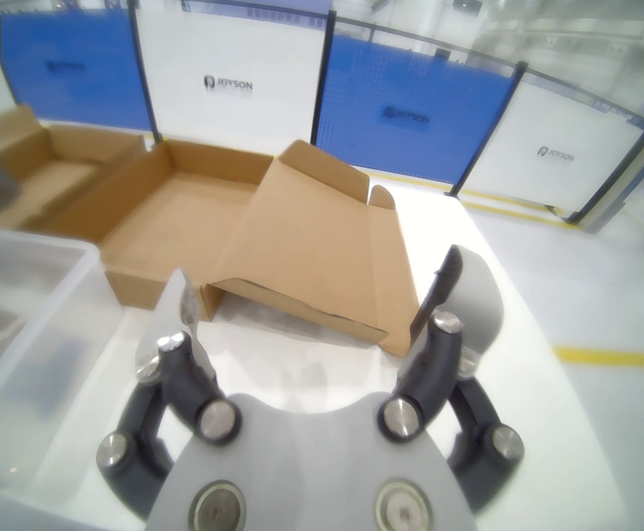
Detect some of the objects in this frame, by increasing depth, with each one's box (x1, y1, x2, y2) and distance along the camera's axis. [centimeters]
1. open brown cardboard box: [44, 141, 419, 356]; 35.1 cm
2. white partition panel: [138, 9, 324, 154]; 197.8 cm
3. blue partition panel: [317, 35, 511, 184]; 201.6 cm

